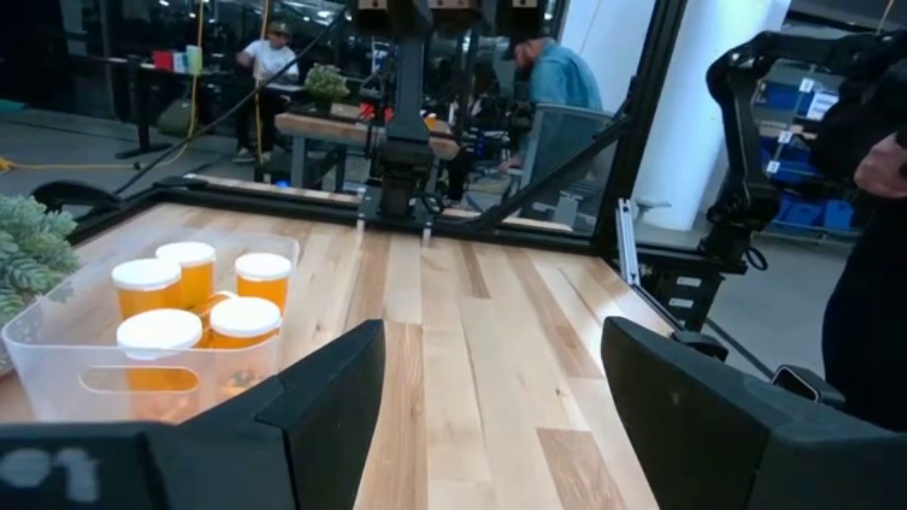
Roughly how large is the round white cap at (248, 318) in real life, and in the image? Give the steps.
Physical size ~ 4.3 cm
Opposite edges: (210, 318), (281, 318)
Apparent size = 281 - 210 = 71 px
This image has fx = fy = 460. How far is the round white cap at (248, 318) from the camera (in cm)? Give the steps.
Depth = focal length * physical size / apparent size = 460 * 4.3 / 71 = 27.9 cm
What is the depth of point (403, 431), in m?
0.339
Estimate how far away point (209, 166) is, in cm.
321.6
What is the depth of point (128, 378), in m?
0.256
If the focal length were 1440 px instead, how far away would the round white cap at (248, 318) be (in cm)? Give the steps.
Depth = focal length * physical size / apparent size = 1440 * 4.3 / 71 = 87.2 cm
